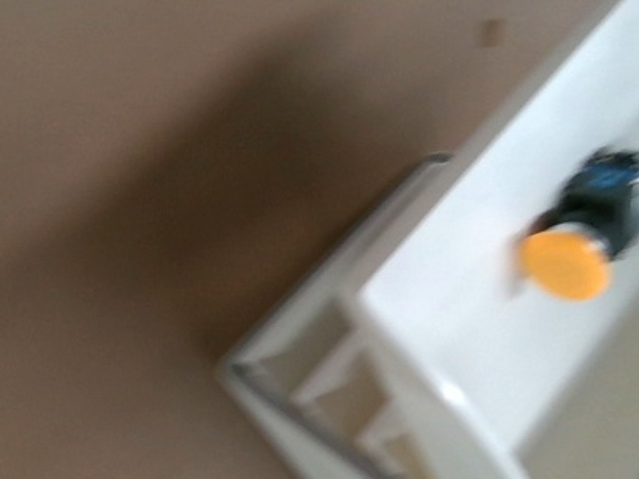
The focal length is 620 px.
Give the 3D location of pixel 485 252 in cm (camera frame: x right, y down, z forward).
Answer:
(8.0, 0.7, 30.8)

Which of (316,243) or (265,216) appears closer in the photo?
(265,216)

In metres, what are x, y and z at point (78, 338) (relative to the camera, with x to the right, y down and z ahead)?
(-0.153, 0.062, 0.373)

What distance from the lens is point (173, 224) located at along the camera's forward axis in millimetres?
402

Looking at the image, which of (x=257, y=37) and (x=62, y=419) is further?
(x=257, y=37)

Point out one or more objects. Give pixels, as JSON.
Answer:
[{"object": "drawer", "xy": [460, 359]}]

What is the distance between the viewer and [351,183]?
522mm

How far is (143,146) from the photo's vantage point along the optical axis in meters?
0.370

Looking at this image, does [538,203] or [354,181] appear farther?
[354,181]

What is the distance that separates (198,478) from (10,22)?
0.366 m

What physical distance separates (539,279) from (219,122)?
0.717ft

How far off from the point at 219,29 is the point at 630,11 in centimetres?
22.3

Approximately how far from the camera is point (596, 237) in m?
0.313

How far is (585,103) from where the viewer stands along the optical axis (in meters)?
0.322

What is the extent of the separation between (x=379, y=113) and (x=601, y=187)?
0.231 meters

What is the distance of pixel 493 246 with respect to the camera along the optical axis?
0.310 m

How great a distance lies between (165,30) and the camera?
14.18 inches

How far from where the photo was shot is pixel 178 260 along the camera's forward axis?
1.358ft
